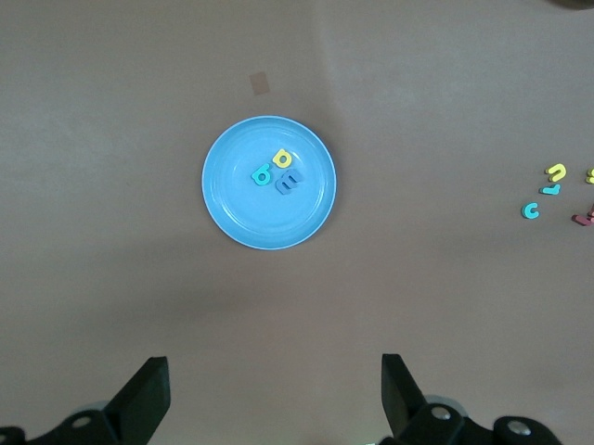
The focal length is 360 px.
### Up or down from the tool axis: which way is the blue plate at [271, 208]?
up

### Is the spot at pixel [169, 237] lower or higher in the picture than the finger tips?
higher

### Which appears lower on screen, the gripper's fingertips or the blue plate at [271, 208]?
the gripper's fingertips

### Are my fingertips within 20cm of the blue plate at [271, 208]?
no

